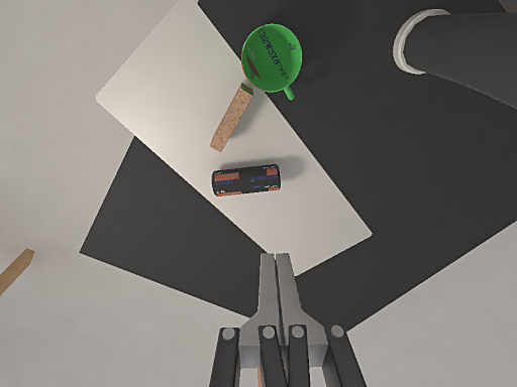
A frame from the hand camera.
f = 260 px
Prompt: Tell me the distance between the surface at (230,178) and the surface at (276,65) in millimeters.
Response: 216mm.

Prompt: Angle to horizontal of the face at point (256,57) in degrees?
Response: 0°.

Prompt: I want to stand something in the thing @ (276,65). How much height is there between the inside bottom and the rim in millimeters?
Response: 66mm.

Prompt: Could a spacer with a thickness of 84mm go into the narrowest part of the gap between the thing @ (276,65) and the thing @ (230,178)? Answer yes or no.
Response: Yes.

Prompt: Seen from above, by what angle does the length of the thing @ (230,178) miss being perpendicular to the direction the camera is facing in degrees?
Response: 6°.

